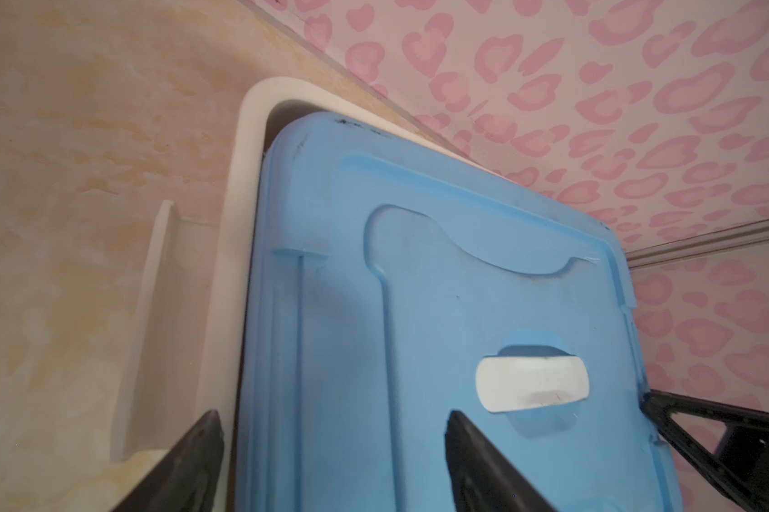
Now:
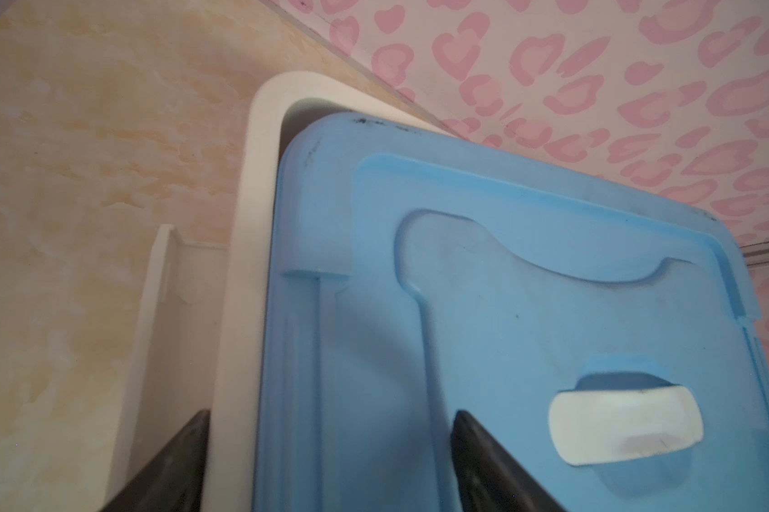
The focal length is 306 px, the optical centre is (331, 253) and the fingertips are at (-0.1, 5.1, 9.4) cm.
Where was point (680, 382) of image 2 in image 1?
[575, 353]
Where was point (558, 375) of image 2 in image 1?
[485, 344]
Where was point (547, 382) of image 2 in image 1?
[477, 349]
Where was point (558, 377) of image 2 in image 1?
[485, 346]
